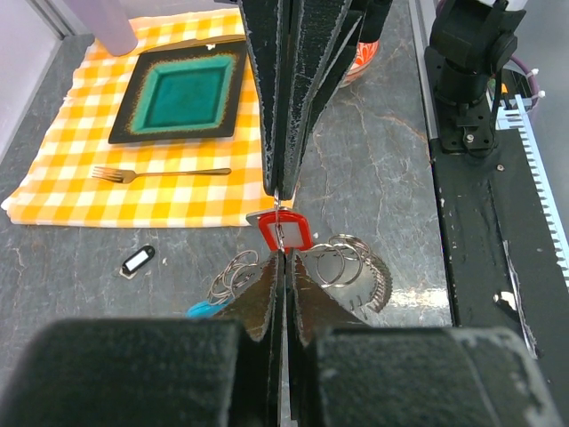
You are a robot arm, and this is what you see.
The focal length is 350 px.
(1) Could you work out the distance between pixel column 385, row 325 and the black-and-white fob at column 138, row 261?
Solution: ~32.2 cm
(2) Work out whether pixel column 314, row 120 or pixel column 312, row 142 is the more distant one.
Solution: pixel column 312, row 142
(3) So which is further, pixel column 556, row 135 or pixel column 31, row 20?
Solution: pixel column 31, row 20
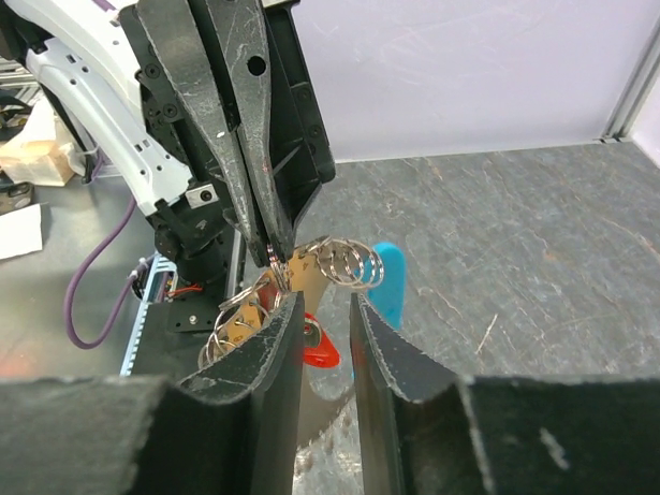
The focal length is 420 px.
(4) Could you work out the distance between pixel column 115, row 307 and pixel column 288, row 24?
Solution: ~48.1 cm
(5) Work out whether pixel column 141, row 46 or pixel column 378, row 120 is the more distant one.
Solution: pixel column 378, row 120
(6) So which is further, pixel column 327, row 377 or pixel column 288, row 24?
Solution: pixel column 327, row 377
